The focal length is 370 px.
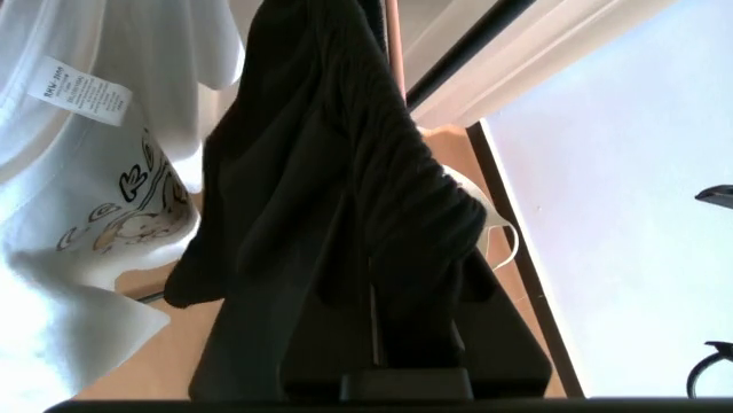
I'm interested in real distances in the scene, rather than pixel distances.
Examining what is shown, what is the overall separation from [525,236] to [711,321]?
596mm

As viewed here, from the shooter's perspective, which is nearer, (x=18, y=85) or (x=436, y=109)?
(x=18, y=85)

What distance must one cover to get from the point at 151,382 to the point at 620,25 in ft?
5.213

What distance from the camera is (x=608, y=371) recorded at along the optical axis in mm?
1359

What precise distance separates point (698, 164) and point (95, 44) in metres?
1.286

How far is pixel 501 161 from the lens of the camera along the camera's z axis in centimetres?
147.9

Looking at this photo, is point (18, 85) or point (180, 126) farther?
point (180, 126)

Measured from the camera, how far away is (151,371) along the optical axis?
1.026 m

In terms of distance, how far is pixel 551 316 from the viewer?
1.490 m

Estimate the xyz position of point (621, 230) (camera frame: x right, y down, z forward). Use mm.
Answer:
(816, 80, 1185)

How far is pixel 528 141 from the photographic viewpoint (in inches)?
53.34

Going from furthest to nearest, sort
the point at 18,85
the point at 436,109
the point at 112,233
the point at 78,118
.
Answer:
the point at 436,109, the point at 112,233, the point at 78,118, the point at 18,85

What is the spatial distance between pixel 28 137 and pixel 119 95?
0.173 ft

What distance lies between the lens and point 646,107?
103.3 cm

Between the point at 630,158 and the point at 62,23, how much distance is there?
1310 mm

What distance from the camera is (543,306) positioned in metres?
1.511

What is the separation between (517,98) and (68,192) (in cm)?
136.8

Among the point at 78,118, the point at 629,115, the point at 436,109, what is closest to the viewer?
the point at 78,118

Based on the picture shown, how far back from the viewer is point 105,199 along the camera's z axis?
0.322 m

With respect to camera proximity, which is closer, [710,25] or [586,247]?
[710,25]

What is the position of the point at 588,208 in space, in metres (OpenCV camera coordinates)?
(0.747, 0.011, 1.248)

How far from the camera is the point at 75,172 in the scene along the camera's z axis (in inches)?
10.18

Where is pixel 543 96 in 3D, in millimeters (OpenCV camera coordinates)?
(600, -364, 1257)
